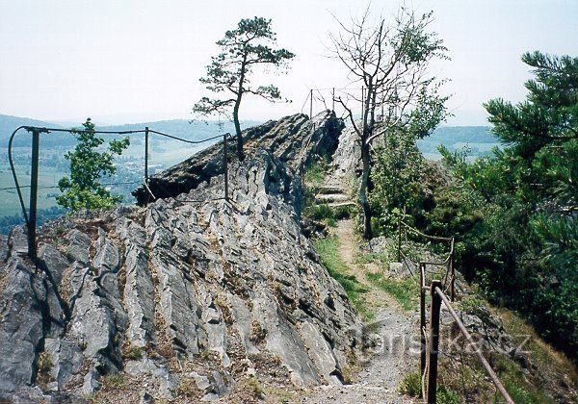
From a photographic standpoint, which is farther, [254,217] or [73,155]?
[73,155]

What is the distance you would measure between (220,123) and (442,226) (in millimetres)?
12870

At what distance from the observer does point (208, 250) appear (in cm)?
1069

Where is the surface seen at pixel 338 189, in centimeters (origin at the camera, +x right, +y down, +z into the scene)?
(244, -59, 2580)

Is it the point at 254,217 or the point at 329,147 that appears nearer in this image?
the point at 254,217

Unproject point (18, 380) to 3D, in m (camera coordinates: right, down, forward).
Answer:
(-2.74, 1.81, 5.32)

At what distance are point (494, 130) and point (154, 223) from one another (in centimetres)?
667

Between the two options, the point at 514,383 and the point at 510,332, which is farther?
the point at 510,332

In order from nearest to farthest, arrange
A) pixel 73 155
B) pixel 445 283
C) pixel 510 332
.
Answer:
pixel 445 283 → pixel 510 332 → pixel 73 155

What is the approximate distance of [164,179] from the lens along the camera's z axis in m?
20.8

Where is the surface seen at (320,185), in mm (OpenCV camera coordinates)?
(1567, -844, 26297)

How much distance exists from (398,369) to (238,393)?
12.4ft

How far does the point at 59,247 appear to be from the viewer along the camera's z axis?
8.45 metres

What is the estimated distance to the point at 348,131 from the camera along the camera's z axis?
3481cm

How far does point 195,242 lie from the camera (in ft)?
35.1

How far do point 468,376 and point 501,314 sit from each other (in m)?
8.60

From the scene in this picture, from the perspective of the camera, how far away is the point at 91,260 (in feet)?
28.0

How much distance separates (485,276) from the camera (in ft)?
63.6

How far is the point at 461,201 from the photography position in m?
22.3

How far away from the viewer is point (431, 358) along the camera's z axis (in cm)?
529

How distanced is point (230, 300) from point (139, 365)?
8.82ft

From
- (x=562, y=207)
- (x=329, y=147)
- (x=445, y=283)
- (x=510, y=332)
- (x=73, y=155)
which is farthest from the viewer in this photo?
(x=73, y=155)

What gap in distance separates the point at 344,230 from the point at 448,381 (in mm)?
13554
